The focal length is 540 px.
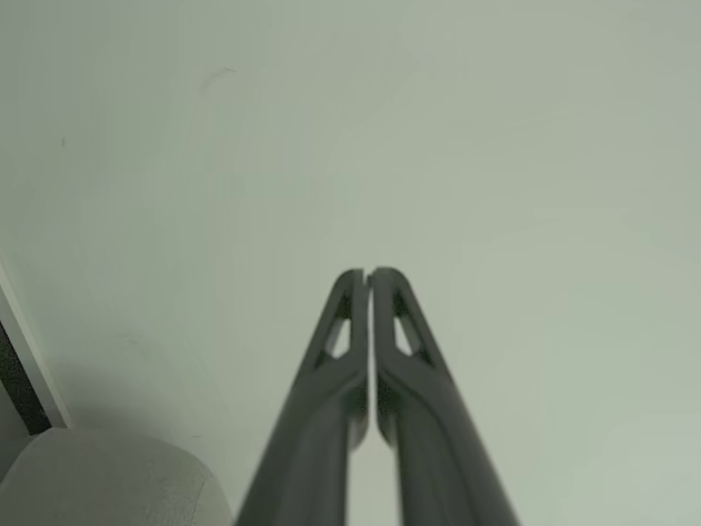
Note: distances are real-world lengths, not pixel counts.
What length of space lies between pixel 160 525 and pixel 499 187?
0.530 m

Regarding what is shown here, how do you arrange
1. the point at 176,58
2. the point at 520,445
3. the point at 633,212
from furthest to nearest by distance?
1. the point at 520,445
2. the point at 633,212
3. the point at 176,58

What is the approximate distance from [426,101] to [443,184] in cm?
9.6

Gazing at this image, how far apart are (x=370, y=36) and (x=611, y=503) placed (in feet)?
2.834

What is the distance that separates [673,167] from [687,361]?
0.305m

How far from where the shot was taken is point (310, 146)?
571mm

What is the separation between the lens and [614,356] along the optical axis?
0.734 metres

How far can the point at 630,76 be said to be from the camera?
0.520m

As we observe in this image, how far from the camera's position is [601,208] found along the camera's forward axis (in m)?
0.605

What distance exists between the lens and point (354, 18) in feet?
1.627

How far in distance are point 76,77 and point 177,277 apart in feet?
0.837

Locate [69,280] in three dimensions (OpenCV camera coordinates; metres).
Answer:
(-0.353, 0.022, 0.684)

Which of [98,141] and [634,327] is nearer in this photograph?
[98,141]

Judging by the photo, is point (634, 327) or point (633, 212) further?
point (634, 327)

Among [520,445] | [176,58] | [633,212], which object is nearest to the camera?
[176,58]

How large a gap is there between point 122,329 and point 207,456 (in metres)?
0.279

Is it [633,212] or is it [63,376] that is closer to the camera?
[633,212]

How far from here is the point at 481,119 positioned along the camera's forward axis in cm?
55.1

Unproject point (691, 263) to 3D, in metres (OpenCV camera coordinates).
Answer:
(0.410, 0.000, 0.641)

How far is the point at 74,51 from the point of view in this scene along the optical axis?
0.519m

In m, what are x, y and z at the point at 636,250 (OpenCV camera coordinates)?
(0.339, -0.015, 0.635)

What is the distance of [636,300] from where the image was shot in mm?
676

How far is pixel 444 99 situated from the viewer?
539mm
